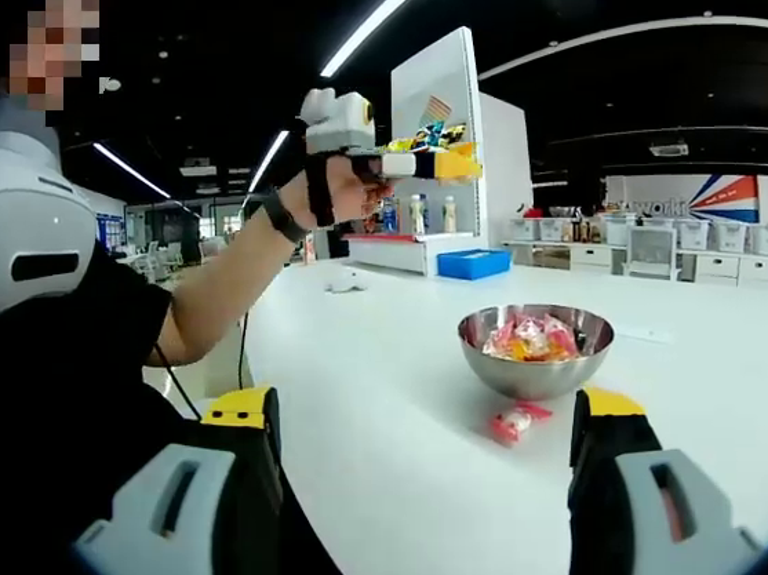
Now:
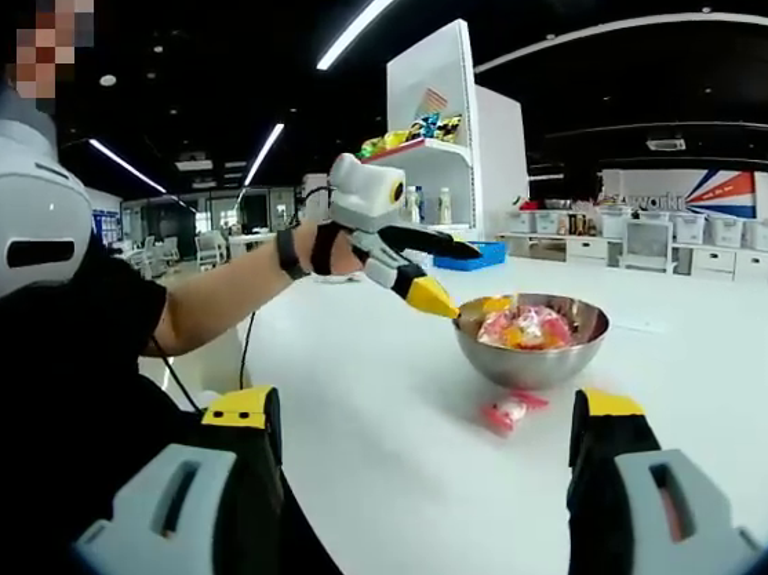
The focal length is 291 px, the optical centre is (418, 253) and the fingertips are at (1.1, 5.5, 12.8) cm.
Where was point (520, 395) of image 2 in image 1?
[524, 405]
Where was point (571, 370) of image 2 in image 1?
[576, 380]
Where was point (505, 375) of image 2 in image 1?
[510, 386]
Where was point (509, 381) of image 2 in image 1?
[514, 392]
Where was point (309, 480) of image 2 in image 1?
[312, 487]
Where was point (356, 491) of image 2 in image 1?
[360, 499]
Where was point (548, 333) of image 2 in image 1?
[553, 344]
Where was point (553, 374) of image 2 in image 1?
[558, 385]
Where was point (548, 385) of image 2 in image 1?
[552, 396]
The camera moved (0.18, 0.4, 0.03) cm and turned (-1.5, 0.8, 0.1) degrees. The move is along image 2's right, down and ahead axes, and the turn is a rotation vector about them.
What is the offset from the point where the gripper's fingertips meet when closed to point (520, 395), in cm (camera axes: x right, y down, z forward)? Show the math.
In image 1: (524, 405)
Lens distortion: too large to triangulate
Depth by eye ≈ 29.4 cm
Right of the camera ≈ 11.8 cm
Down from the camera ≈ 16.4 cm
From the fingertips = (right, down, depth) − fingertips = (11.8, 16.4, 29.4) − (1.1, 5.5, 12.8) = (10.7, 10.9, 16.6) cm
Between the fingers? no
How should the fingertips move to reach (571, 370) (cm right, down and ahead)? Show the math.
In image 1: (576, 380)
Lens distortion: too large to triangulate
Depth by eye ≈ 25.7 cm
Right of the camera ≈ 16.0 cm
Down from the camera ≈ 12.2 cm
From the fingertips = (right, down, depth) − fingertips = (16.0, 12.2, 25.7) − (1.1, 5.5, 12.8) = (14.9, 6.7, 12.9) cm
Between the fingers? no
